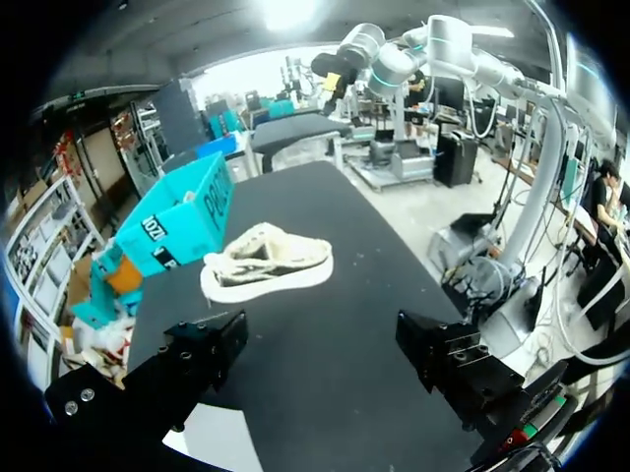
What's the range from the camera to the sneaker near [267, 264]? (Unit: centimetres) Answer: 30.2 cm
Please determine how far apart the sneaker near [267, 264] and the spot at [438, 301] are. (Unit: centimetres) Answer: 29.1 cm
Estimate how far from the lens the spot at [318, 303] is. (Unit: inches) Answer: 13.6 in
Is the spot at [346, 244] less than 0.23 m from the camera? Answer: No
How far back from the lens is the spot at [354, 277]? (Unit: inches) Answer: 14.7 in
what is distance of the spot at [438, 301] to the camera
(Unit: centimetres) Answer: 30.9 cm
